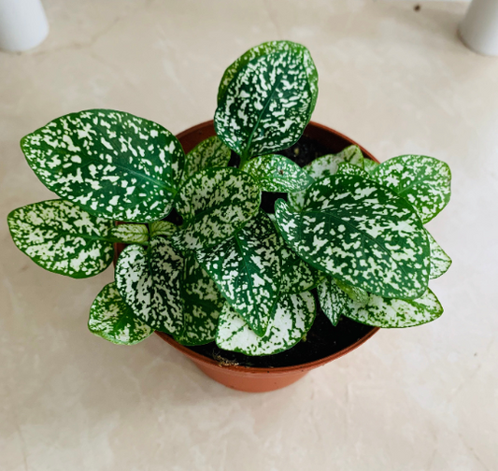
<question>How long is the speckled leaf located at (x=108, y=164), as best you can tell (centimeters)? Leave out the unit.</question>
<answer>5.6</answer>
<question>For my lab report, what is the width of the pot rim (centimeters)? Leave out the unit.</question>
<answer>9.8</answer>
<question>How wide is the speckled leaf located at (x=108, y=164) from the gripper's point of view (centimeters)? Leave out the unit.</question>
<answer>3.5</answer>
